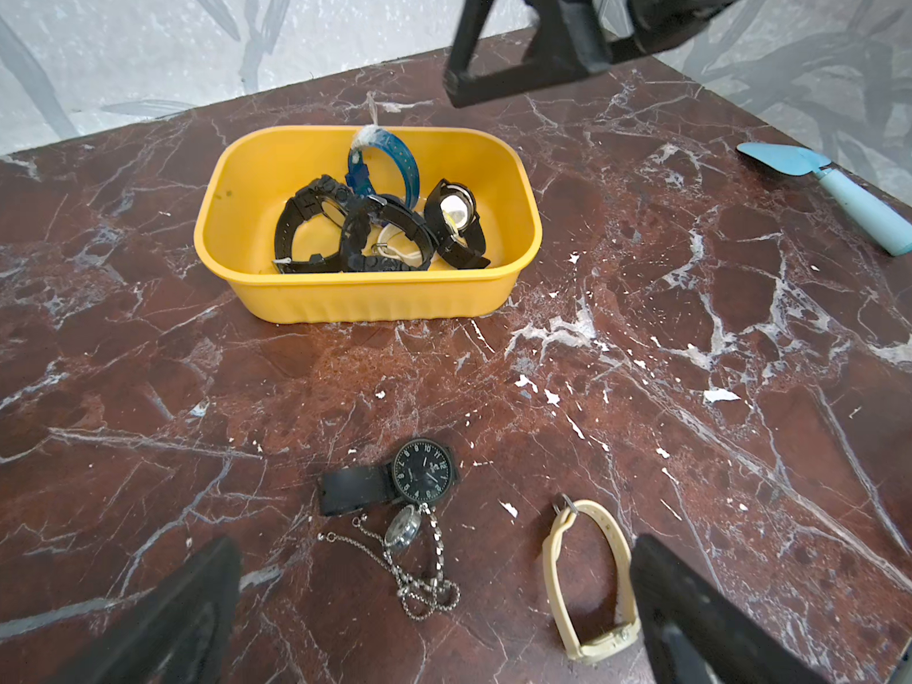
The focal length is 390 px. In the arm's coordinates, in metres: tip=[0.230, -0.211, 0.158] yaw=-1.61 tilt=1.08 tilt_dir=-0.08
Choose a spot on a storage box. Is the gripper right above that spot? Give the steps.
Storage box: at (368, 298)
Where the gripper would land: (417, 596)
Gap right in the image ≈ -0.041 m
Gap up in the image ≈ 0.165 m
Image right, in the arm's axes = (cos(yaw), sin(yaw)) = (cos(-1.61), sin(-1.61)) = (-0.039, -0.999)
Image up, in the arm's axes = (-sin(yaw), cos(yaw)) = (0.999, -0.039)
Move = gap right × image right + gap up × image up = -0.041 × (-0.039, -0.999) + 0.165 × (0.999, -0.039) = (0.166, 0.035) m
New position = tip + move = (0.230, -0.211) + (0.166, 0.035) = (0.396, -0.176) m
Distance to move = √(0.166² + 0.035²) = 0.170 m
Lined up (within 0.02 m)? 0.170 ≥ 0.02, so no
